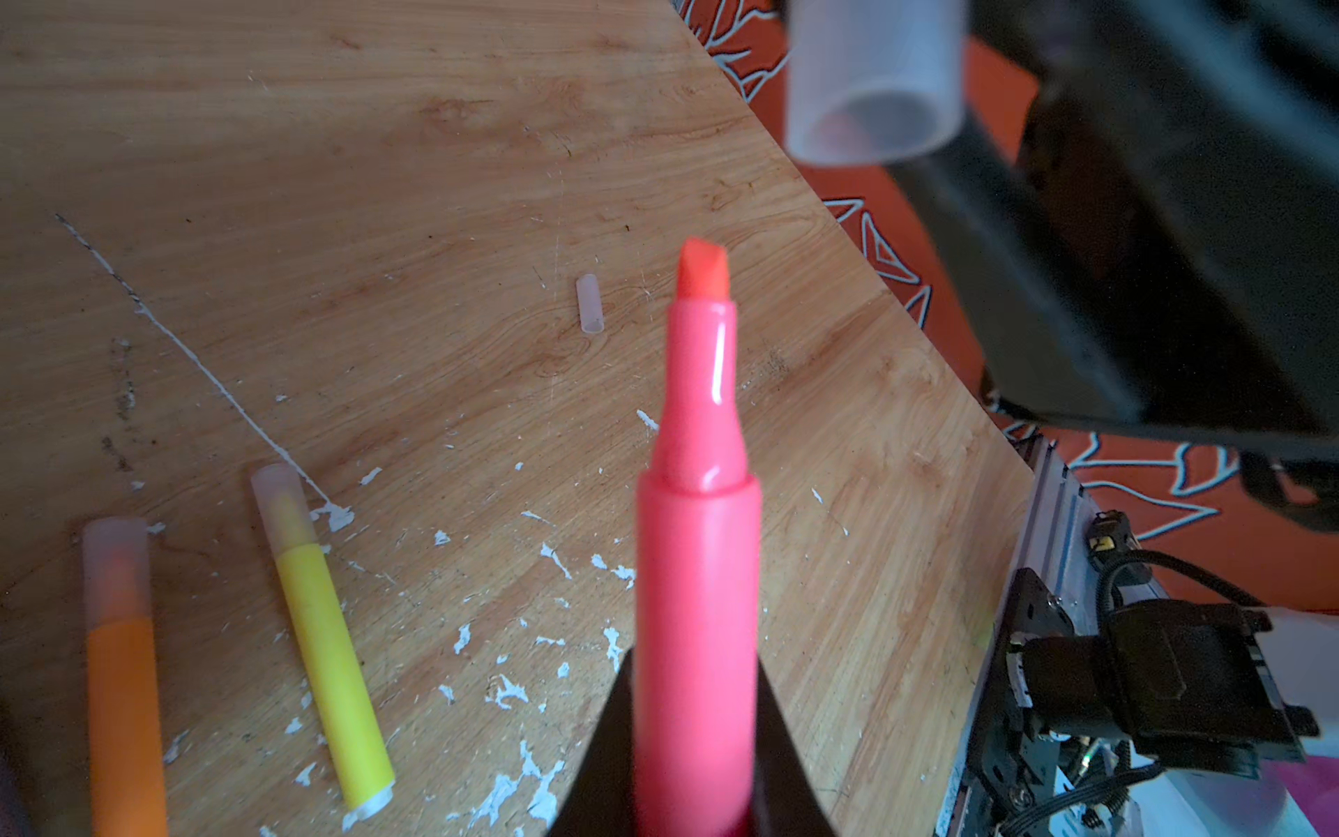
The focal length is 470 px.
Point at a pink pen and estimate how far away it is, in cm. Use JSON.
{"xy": [699, 492], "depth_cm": 5.1}
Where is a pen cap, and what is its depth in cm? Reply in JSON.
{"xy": [276, 483], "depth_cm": 19.7}
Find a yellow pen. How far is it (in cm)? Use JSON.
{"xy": [360, 757], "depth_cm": 17.7}
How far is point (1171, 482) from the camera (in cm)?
53.3
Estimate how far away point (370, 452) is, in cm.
23.0
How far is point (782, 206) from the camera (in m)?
0.51
